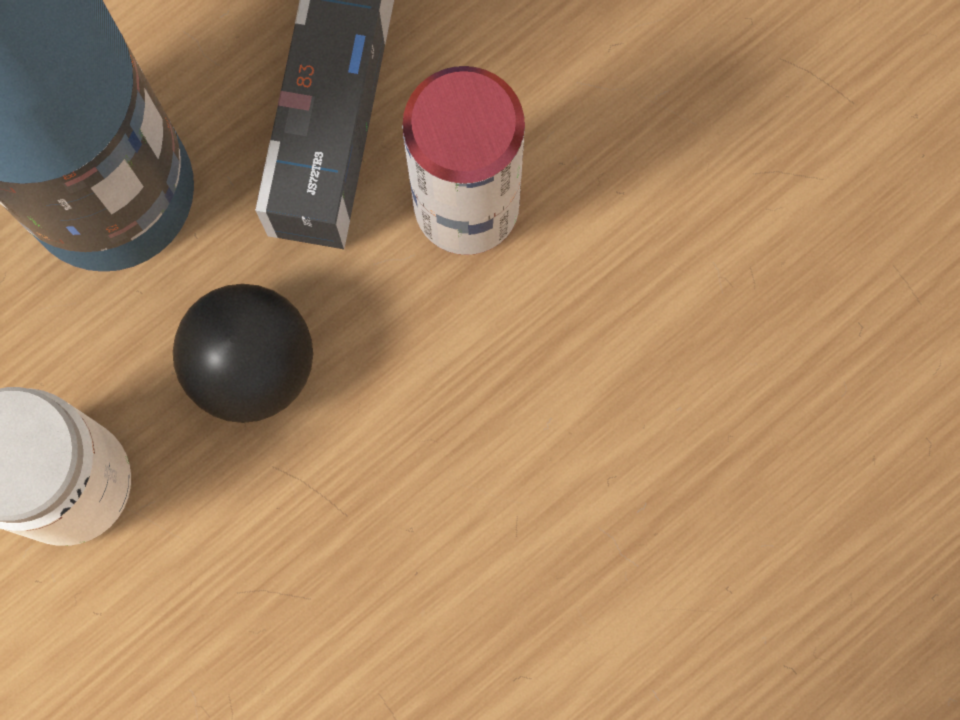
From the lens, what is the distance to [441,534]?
843 mm

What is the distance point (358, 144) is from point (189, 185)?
3.48 inches

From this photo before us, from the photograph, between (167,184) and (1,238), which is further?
(1,238)

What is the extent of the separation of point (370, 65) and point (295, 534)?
233 mm

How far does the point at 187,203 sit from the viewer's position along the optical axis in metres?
0.865

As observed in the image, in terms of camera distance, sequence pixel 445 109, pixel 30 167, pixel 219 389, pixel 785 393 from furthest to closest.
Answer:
pixel 785 393 > pixel 219 389 > pixel 445 109 > pixel 30 167

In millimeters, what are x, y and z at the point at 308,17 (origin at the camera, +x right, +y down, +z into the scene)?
(-84, -167, 840)

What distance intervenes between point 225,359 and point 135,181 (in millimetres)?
90

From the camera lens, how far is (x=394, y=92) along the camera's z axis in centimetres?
88.5

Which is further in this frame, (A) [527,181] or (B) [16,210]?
(A) [527,181]

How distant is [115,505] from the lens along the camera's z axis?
821 millimetres

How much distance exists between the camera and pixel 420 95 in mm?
744

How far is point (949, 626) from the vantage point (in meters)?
0.834

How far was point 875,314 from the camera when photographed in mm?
862

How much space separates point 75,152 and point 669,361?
0.315 m

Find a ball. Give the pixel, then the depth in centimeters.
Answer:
(242, 353), 79.2 centimeters

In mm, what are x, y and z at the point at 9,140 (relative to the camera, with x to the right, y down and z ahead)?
(-181, -84, 662)

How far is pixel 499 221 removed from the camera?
823 millimetres
